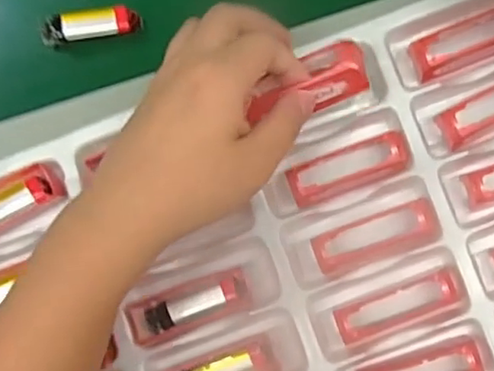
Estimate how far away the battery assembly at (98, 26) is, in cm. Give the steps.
Edge pixels: (42, 33), (140, 16)
Actual span ≈ 7.0 cm
Apparent span = √((140 - 42)² + (33 - 16)²) = 99 px
Focal length ≈ 600 px
Depth = focal length · actual span / apparent span = 600 · 7.0 / 99 = 42.4 cm
